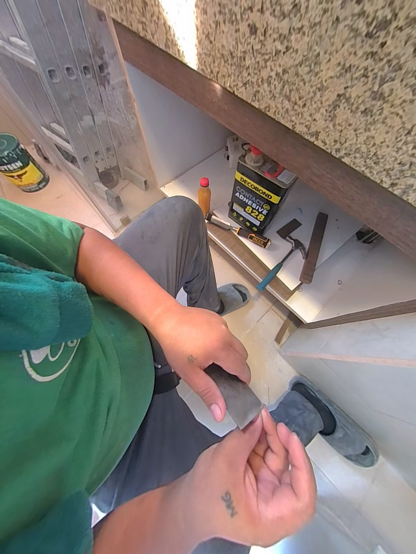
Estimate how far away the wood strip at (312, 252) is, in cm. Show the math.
Edge pixels: (324, 212), (304, 283)
Physical size: about 27.9 cm
Apparent size = sqrt((324 - 304)^2 + (283 - 212)^2) = 74 px
Focal length: about 180 px
Distance = focal length * physical size / apparent size = 180 * 27.9 / 74 = 67.9 cm
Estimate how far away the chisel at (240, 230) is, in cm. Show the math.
Edge pixels: (205, 216), (269, 245)
Physical size: about 27.3 cm
Apparent size = sqrt((269 - 205)^2 + (245 - 216)^2) = 70 px
Distance = focal length * physical size / apparent size = 180 * 27.3 / 70 = 70.2 cm
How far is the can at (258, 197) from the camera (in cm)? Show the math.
Edge pixels: (273, 160), (236, 223)
Physical size: about 24.7 cm
Apparent size = sqrt((273 - 236)^2 + (223 - 160)^2) = 73 px
Distance = focal length * physical size / apparent size = 180 * 24.7 / 73 = 60.9 cm
